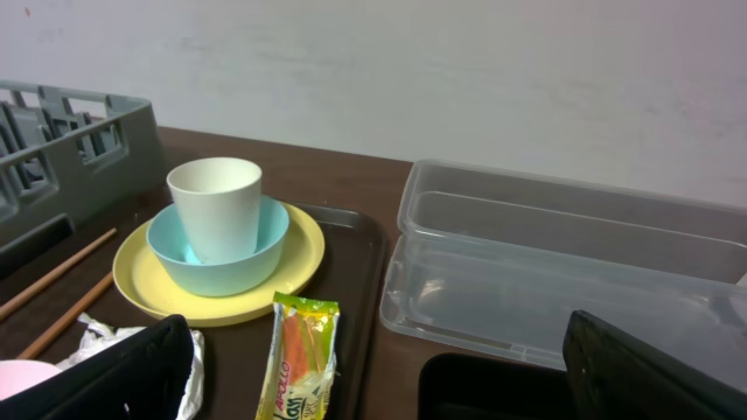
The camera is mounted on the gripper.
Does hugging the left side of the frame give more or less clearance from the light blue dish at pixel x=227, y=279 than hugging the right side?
less
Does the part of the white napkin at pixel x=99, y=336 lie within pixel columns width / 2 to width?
no
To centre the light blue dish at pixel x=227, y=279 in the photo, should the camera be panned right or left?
left
